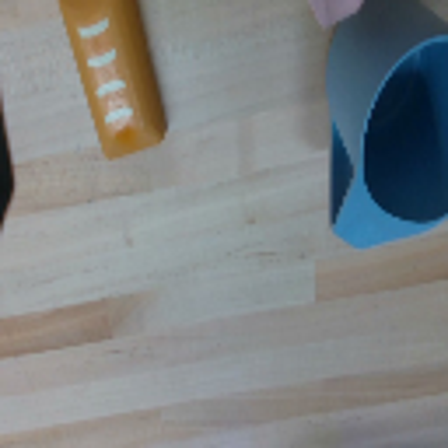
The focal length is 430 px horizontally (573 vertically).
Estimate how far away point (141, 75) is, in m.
0.300
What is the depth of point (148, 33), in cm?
30.7
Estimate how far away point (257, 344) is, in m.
0.413
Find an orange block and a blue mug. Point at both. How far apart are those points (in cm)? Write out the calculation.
Orange block: at (113, 71), depth ~ 29.1 cm
Blue mug: at (393, 148), depth ~ 30.6 cm
Difference in the image plane ~ 19.6 cm
Depth difference = 30.6 - 29.1 = 1.5 cm
Distance = sqrt(difference in the image plane**2 + depth difference**2) = sqrt(19.6**2 + 1.5**2) = 19.7 cm
